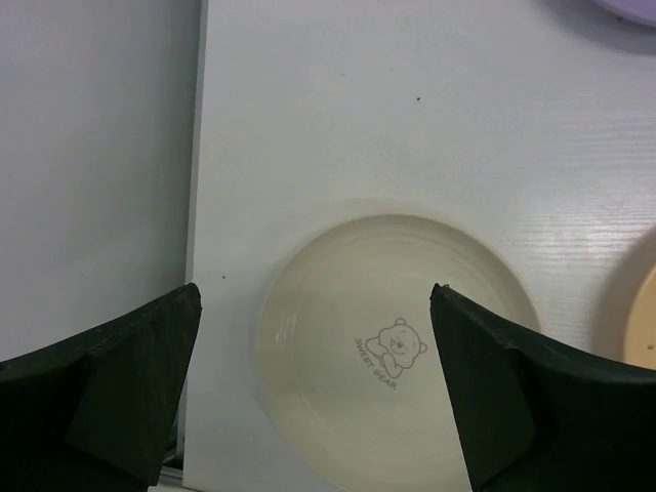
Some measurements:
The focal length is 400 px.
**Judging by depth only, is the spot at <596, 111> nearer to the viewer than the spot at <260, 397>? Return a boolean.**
True

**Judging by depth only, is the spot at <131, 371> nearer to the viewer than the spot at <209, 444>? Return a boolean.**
True

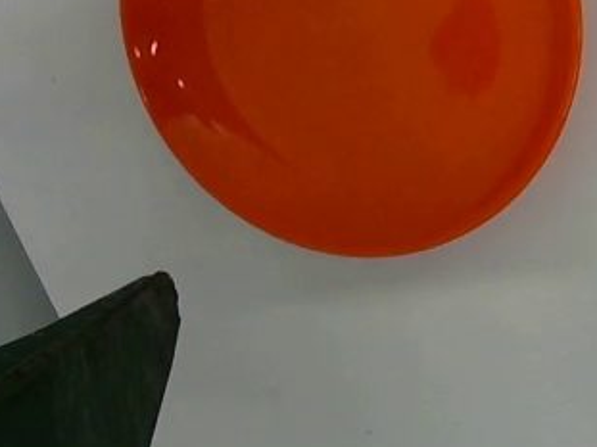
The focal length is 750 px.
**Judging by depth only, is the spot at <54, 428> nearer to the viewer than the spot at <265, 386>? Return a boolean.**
True

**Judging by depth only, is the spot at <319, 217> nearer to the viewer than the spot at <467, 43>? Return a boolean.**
False

